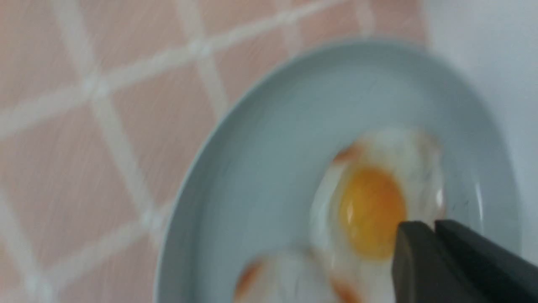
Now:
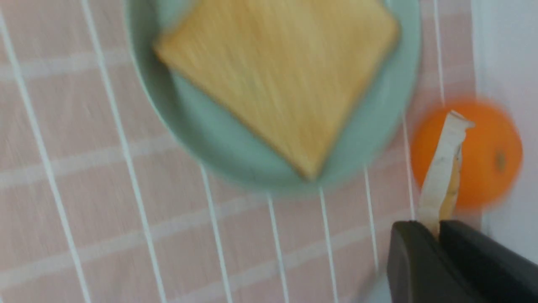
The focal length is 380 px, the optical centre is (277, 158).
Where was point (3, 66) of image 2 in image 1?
out of view
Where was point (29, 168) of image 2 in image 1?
out of view
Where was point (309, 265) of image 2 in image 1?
[64, 156]
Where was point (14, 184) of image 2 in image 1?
out of view
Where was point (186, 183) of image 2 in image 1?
out of view
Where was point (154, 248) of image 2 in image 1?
out of view
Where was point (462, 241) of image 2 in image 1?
on the gripper
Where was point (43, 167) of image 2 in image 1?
out of view
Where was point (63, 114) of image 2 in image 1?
out of view
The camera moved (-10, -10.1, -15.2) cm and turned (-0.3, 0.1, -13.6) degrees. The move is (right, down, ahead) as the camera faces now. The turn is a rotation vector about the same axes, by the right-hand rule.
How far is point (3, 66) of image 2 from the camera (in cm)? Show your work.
Match in image 1: out of view, so can't triangulate
Estimated depth ≈ 19.3 cm
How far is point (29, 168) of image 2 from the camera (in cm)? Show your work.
Match in image 1: out of view, so can't triangulate
Estimated depth ≈ 20.3 cm
